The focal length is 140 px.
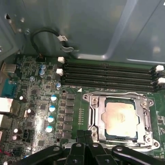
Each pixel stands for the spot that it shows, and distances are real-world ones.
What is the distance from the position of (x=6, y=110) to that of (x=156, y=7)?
19.2cm

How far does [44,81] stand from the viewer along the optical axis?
20.1cm

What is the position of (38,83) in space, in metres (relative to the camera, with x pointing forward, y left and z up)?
(0.199, 0.065, -0.002)

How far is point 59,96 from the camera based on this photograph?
0.195 metres

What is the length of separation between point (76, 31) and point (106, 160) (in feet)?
0.473

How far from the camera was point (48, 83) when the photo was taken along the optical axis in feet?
0.657

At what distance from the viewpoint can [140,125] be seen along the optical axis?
0.592 ft

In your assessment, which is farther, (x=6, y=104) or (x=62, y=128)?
(x=62, y=128)

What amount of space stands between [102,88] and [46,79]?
0.085 m

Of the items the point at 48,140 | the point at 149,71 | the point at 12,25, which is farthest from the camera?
the point at 149,71

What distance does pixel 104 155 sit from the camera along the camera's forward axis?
9.4 cm

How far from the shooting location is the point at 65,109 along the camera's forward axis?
185 millimetres

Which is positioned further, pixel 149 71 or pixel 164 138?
pixel 149 71

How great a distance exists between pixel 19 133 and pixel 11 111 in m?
0.029

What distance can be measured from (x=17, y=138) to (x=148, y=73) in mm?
206

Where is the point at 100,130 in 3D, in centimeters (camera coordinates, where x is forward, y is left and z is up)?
(17.5, -2.3, -6.1)

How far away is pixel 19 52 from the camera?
211mm

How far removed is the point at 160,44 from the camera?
0.183m

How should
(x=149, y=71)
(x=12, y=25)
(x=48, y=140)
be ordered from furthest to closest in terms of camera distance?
(x=149, y=71), (x=48, y=140), (x=12, y=25)

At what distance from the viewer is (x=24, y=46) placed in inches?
7.05

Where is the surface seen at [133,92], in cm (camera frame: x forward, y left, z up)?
(20.6, -7.5, -1.4)

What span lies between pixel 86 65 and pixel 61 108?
0.075m
